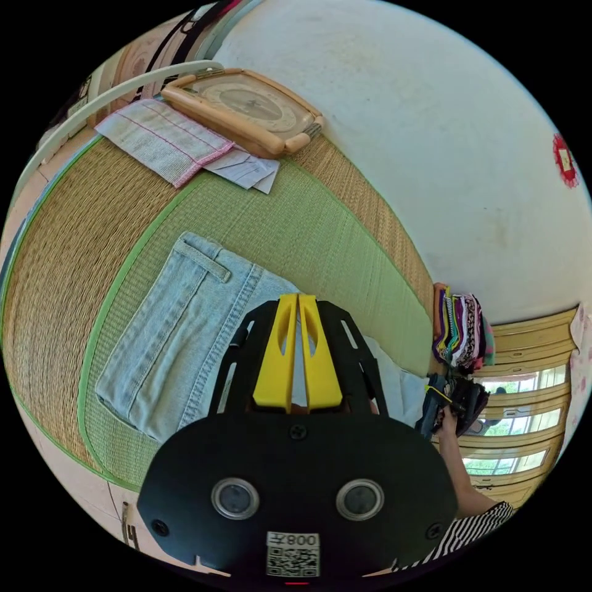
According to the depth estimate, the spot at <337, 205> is 43 centimetres from the camera.
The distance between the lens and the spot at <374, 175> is 54 centimetres.
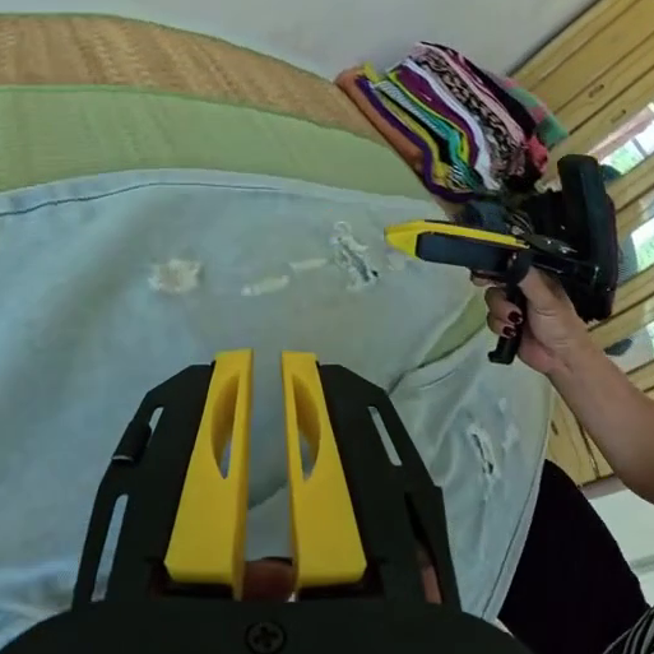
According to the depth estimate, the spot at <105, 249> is 24 centimetres from the camera.
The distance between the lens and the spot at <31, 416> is 15 centimetres.
